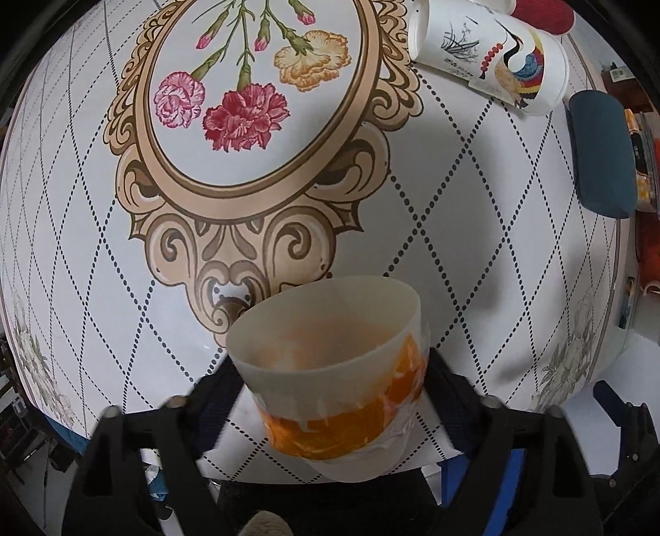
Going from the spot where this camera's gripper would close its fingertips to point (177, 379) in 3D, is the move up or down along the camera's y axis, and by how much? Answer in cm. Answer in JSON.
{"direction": "down", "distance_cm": 2.8}

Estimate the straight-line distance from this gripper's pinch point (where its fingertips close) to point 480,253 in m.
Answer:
0.10

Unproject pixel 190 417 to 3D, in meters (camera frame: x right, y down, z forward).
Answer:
(-0.045, 0.044, 0.063)

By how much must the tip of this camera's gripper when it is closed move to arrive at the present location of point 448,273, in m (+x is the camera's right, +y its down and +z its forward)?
(0.067, -0.038, 0.002)

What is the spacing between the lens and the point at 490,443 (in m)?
0.05

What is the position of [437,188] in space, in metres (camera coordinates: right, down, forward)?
(0.056, -0.048, 0.119)

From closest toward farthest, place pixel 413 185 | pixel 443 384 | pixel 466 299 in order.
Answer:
pixel 443 384
pixel 413 185
pixel 466 299

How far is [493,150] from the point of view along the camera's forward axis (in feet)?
0.38

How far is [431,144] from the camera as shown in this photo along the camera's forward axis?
0.11 m

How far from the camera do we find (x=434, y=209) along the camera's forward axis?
0.399ft

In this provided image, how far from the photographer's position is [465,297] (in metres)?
0.14

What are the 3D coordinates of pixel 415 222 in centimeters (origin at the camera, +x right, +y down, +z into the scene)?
(4.3, -2.9, 12.3)

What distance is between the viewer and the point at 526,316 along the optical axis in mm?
152

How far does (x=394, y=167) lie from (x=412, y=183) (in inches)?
0.48

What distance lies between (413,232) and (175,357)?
15.2 centimetres

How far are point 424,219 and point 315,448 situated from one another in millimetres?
116

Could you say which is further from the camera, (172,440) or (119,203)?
(119,203)

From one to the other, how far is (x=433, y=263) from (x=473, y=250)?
2.8 cm

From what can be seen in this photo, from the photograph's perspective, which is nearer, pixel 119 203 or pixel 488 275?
pixel 119 203

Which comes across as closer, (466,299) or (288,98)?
(288,98)

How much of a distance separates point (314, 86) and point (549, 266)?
202mm

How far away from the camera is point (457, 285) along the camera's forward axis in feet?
0.45

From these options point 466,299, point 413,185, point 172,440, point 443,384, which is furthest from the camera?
point 466,299

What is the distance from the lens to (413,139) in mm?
111

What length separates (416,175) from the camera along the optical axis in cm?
11.6

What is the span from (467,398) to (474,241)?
9.4cm

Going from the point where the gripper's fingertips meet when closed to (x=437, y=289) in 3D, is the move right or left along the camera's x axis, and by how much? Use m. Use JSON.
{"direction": "right", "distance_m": 0.060}
